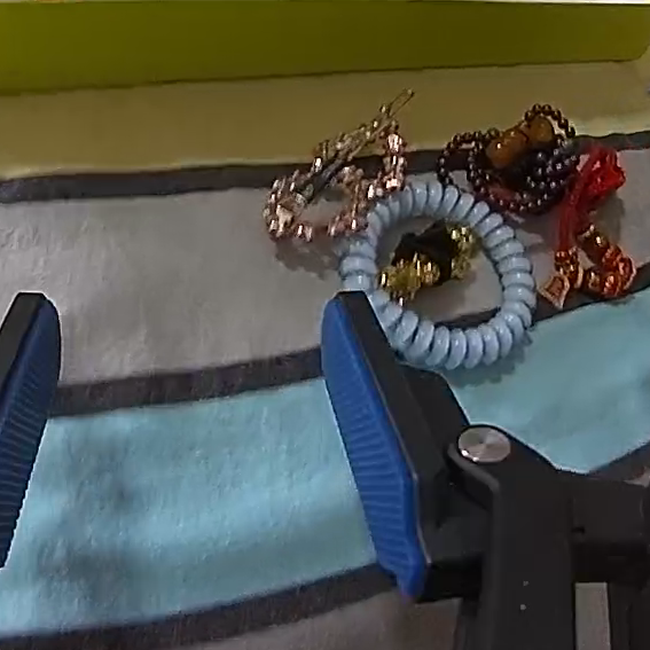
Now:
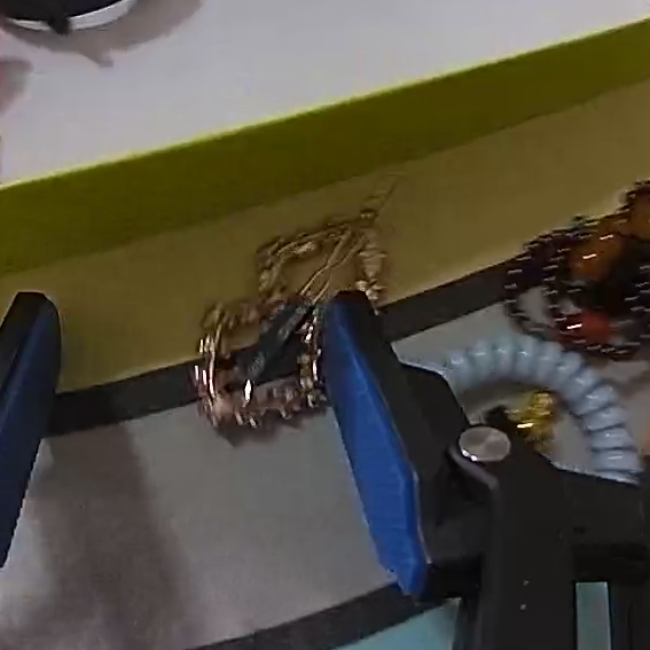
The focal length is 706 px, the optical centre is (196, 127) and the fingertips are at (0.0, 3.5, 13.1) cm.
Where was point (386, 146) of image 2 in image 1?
[365, 52]
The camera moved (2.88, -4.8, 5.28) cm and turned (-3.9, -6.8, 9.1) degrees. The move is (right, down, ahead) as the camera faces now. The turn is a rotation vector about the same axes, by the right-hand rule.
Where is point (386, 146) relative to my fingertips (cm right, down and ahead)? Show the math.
Match in image 1: (365, 52)
Lens distortion: small
Without the rotation = (365, 52) rotated by (3.9, 6.8, -9.1) degrees = (440, -34)
Disparity in y = -34 − 146 = -180 px
Pixels from centre = -34 − 127 = -161 px
Depth = (focal length × move down − pixels from centre × move ahead) ÷ disparity = (706 × (-4.8) − (-161) × 5.28) ÷ (-180) = (-3388.8 − (-850.08)) ÷ (-180) = -2538.72 ÷ (-180) = 14.1 cm
Right of the camera = (x − centre x) × depth ÷ focal length = (386 − 196) × 14.1 ÷ 706 = 3.8 cm
Down from the camera = (y − centre y) × depth ÷ focal length = (146 − 127) × 14.1 ÷ 706 = 0.4 cm
From the fingertips = (right, down, depth) − fingertips = (3.8, 0.4, 14.1) − (0.0, 3.5, 13.1) = (3.8, -3.1, 1.0) cm
Would closing now pinch that exact spot? no
